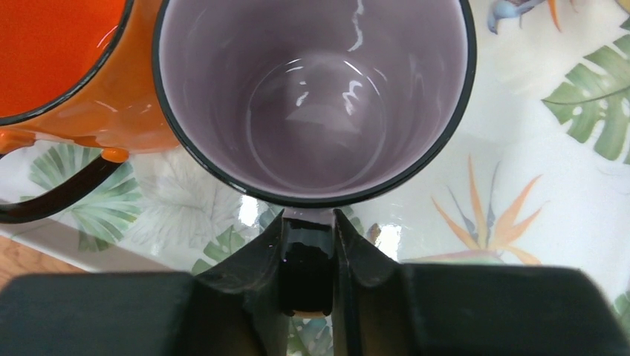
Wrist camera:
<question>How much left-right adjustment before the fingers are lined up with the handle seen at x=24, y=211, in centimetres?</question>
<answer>It's 10.7cm to the left.</answer>
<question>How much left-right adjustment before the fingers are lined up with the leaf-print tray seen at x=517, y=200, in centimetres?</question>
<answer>It's 11.5cm to the right.</answer>
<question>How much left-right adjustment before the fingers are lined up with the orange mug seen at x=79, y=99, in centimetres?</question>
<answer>It's 6.4cm to the left.</answer>
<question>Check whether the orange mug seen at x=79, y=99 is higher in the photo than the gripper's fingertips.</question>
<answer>Yes.</answer>
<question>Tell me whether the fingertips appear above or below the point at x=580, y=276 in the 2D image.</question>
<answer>In the 2D image, the fingertips are above the point at x=580, y=276.</answer>
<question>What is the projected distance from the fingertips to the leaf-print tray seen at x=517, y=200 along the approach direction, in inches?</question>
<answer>0.6in ahead.</answer>
